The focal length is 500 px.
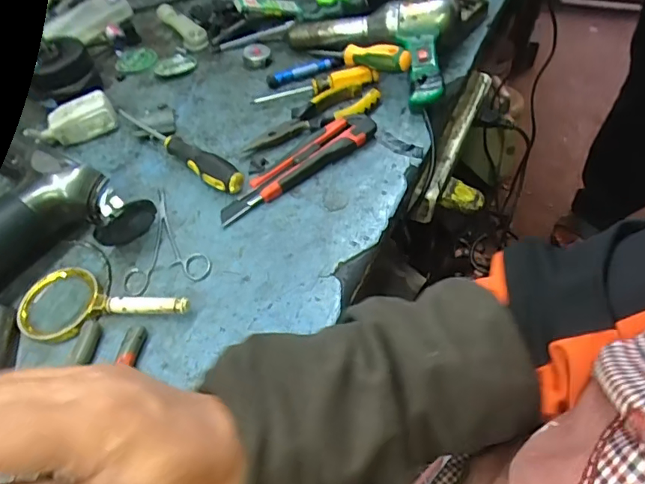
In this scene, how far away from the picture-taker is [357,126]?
0.525 m

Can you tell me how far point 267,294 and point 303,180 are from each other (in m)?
0.134

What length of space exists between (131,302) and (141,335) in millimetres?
30

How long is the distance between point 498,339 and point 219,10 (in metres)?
0.585

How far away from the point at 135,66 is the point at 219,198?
28.5cm

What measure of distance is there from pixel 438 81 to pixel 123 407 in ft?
1.519

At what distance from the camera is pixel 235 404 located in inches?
10.08

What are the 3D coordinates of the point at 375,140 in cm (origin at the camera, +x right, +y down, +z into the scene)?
(5.6, -10.7, 53.1)

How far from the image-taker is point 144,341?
407 mm

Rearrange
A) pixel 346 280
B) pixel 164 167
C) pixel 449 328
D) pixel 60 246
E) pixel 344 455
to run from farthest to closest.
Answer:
pixel 164 167 → pixel 60 246 → pixel 346 280 → pixel 449 328 → pixel 344 455

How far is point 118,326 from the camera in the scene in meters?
0.419

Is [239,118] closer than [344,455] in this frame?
No

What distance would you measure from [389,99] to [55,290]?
0.393 metres

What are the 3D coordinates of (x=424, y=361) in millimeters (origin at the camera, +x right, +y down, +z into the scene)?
(57, 67, 282)

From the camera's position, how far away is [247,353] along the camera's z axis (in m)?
0.284

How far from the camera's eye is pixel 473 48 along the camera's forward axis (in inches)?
25.10

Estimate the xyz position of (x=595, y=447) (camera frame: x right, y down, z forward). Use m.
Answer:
(0.117, 0.088, 0.216)

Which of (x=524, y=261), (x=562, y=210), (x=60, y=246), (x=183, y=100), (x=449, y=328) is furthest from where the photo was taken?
(x=562, y=210)

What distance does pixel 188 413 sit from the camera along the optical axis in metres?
0.236

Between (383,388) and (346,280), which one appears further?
(346,280)

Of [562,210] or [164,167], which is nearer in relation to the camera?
[164,167]

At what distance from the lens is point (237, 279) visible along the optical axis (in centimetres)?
44.0

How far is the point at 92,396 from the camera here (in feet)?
0.688
